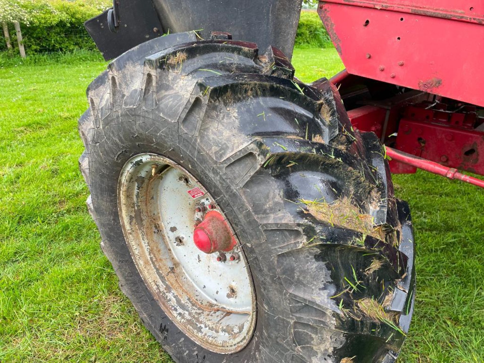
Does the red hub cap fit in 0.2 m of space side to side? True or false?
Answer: True
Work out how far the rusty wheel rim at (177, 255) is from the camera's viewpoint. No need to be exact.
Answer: Approx. 2.1 m
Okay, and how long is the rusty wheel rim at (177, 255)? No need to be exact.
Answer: Approx. 0.7 m
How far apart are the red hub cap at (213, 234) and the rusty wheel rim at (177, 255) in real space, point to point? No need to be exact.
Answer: Approx. 0.4 m
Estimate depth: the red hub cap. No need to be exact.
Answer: Approx. 1.8 m
